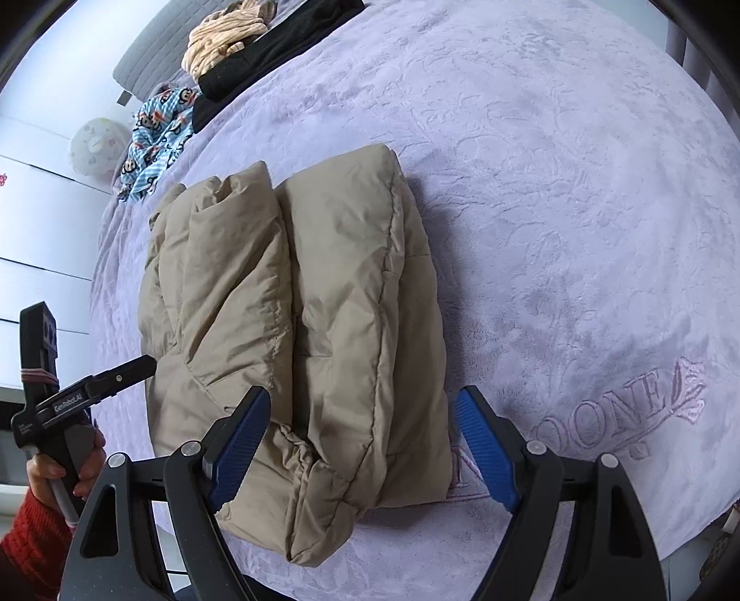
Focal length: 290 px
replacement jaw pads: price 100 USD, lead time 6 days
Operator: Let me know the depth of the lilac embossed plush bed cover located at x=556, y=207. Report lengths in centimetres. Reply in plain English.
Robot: The camera sees the lilac embossed plush bed cover located at x=556, y=207 at a depth of 16.5 cm.
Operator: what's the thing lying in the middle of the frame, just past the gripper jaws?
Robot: a folded tan padded garment
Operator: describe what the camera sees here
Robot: A gripper with blue pads reaches over a bed with a light purple plush cover and a folded tan padded garment on it, while a hand in a red sleeve holds another black device at the left and more clothes sit at the far edge.
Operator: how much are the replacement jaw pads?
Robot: 100 USD
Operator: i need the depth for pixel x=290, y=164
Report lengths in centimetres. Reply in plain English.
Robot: Looking through the camera, pixel x=290, y=164 is about 29.6 cm away.
